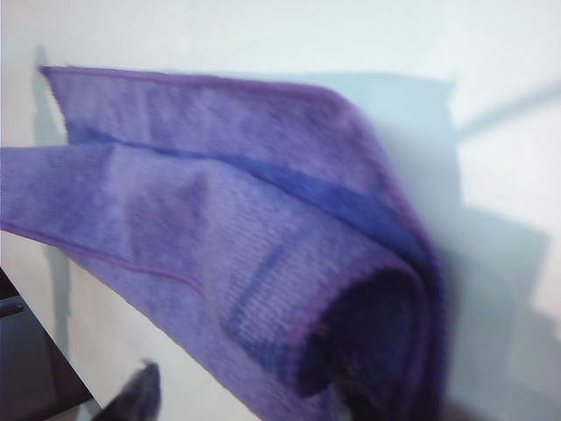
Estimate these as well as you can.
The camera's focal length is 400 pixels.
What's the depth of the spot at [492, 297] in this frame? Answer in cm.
Close to 10.0 cm.

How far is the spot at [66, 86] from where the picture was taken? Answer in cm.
Somewhere near 27.7 cm.

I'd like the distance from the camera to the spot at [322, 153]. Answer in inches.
5.0 in, roughly.

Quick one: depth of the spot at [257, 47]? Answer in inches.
Roughly 5.7 in.

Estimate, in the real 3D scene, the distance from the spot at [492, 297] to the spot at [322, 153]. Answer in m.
It's about 0.063 m.

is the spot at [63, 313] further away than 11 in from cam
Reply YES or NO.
YES.

